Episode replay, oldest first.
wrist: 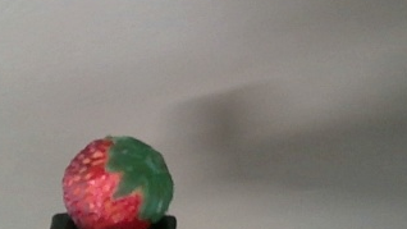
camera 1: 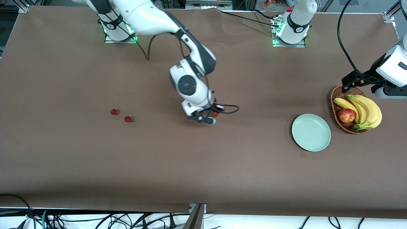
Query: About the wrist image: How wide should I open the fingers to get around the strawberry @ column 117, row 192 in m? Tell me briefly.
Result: Close to 0.034 meters.
